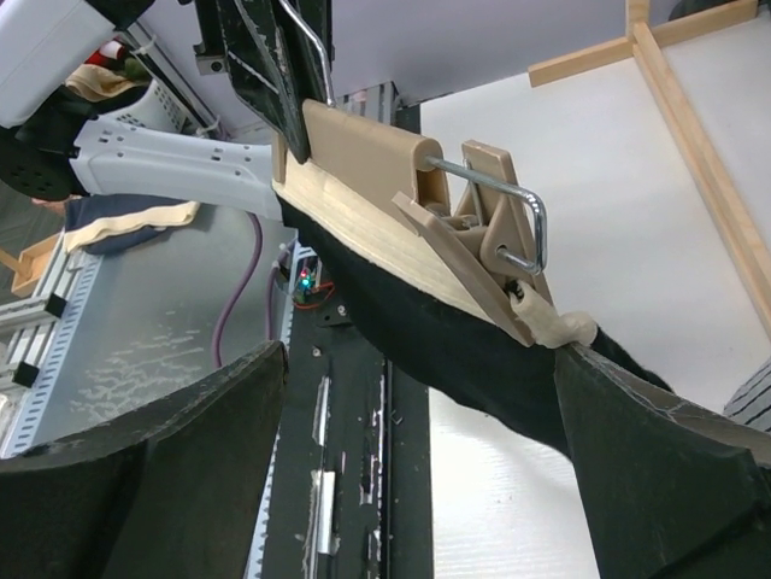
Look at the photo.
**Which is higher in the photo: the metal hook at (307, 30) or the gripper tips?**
In the photo, the metal hook at (307, 30) appears higher than the gripper tips.

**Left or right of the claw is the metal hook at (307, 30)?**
Should be left.

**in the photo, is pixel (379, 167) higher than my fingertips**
Yes.

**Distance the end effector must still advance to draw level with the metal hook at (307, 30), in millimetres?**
The metal hook at (307, 30): 173mm.

